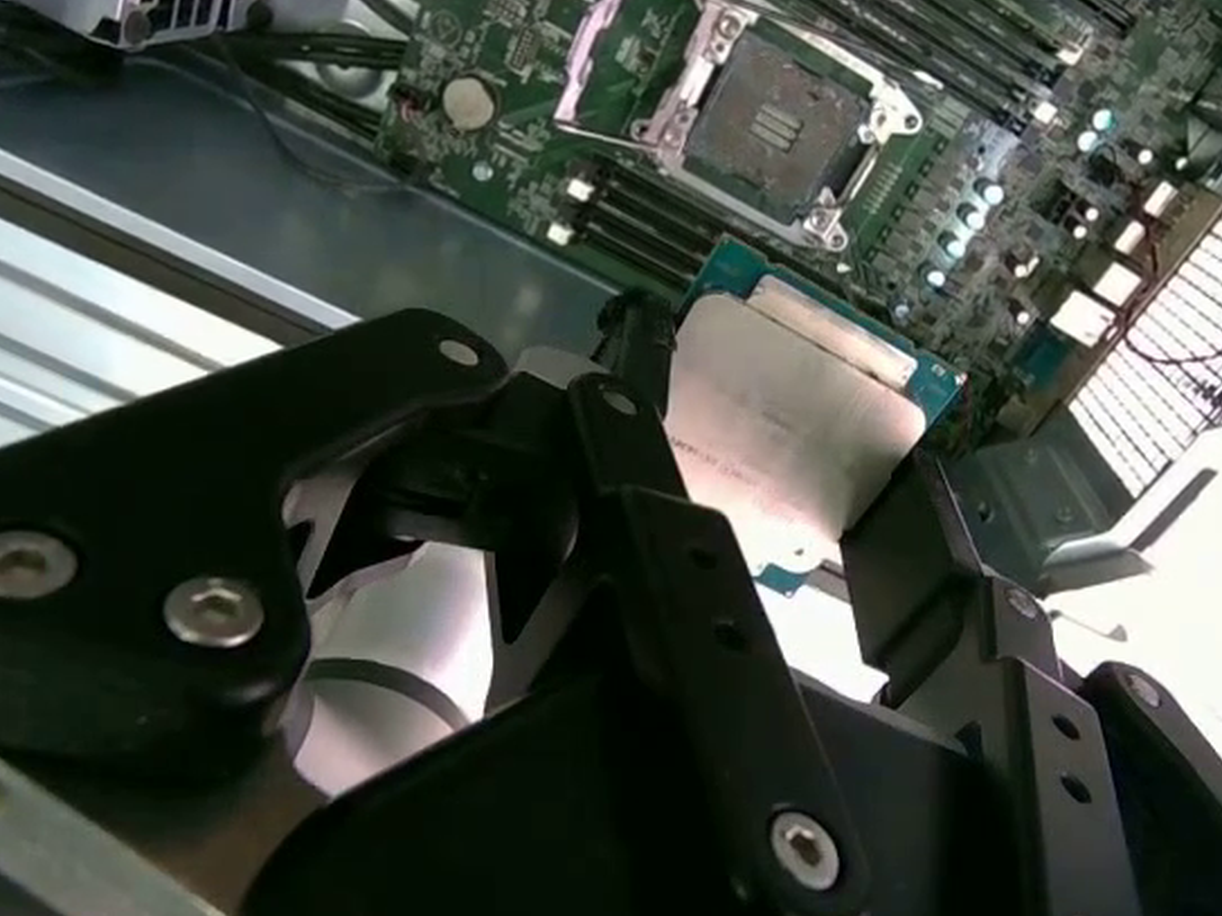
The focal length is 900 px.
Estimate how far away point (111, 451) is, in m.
0.073
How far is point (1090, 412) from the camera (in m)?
0.366
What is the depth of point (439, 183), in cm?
37.6
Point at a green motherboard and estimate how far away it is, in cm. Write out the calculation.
Location: (919, 120)
Endpoints: (388, 158), (1180, 158)
Size in pixels = 1180 - 388 = 792 px
True size ≈ 32.7 cm
Distance = focal length * true size / size in pixels = 900 * 32.7 / 792 = 37.2 cm
